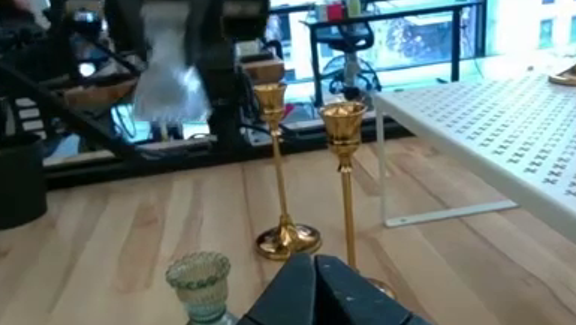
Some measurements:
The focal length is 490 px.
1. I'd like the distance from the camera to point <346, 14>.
About 142.4 in
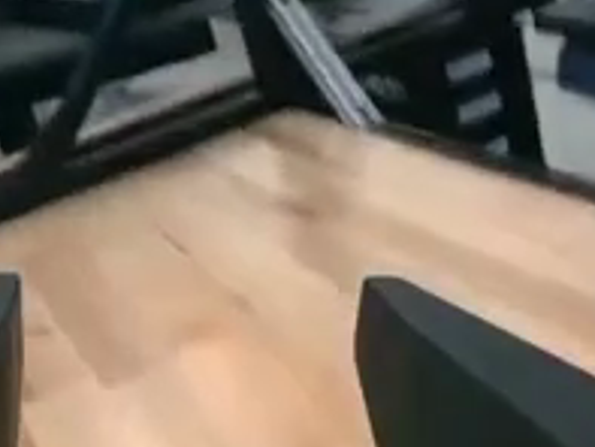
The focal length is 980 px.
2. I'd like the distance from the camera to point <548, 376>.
About 3.4 in
